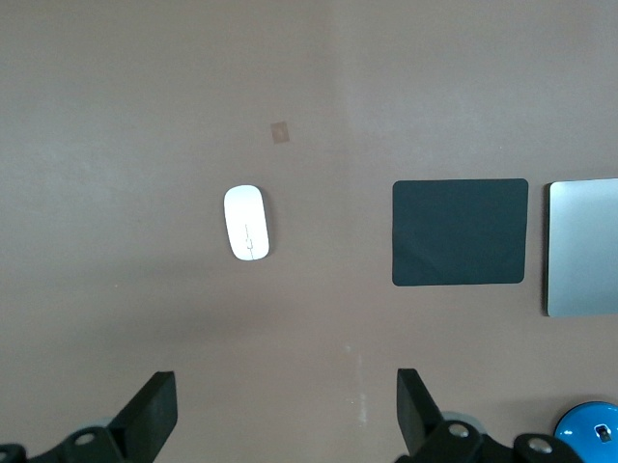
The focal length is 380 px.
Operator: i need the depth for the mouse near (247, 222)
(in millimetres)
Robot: I'd say 561 mm.
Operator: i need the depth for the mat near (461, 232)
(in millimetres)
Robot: I'd say 572 mm.
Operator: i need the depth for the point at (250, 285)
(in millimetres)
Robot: I'd say 582 mm.
